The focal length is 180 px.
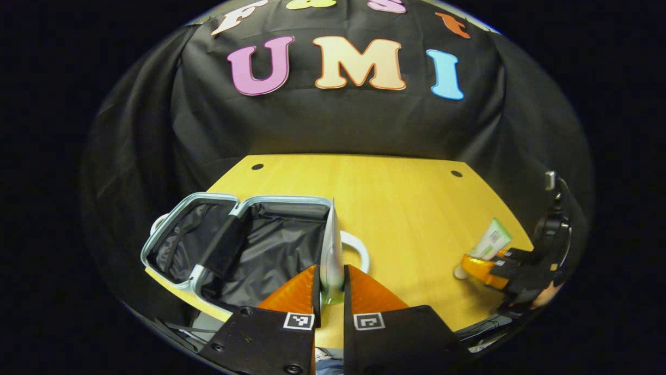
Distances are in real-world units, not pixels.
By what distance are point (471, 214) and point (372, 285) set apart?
51.2 centimetres

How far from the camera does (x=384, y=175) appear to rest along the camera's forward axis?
0.613 m

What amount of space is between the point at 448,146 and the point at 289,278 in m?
0.849

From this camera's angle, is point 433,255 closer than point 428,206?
Yes

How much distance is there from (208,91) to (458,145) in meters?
1.227

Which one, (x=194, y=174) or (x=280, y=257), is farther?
(x=194, y=174)

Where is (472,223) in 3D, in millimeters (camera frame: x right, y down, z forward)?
(410, 114, 381)

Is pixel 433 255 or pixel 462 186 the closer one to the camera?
pixel 433 255

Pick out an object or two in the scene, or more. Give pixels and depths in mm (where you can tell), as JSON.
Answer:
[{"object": "open suitcase", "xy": [242, 245], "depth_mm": 328}, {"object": "slim grey tube", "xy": [330, 248]}]

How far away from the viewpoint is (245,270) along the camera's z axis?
0.910 ft

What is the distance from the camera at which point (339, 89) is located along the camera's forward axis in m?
0.560

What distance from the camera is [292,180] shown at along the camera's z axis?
597mm

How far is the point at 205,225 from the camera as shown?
34.3 centimetres

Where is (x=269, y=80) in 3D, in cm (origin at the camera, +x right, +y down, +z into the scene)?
(-24.6, -47.6, 52.9)

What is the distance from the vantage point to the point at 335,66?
493mm

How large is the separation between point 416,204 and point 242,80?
84.3cm

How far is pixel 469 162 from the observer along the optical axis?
0.672 m

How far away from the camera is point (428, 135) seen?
2.160 feet
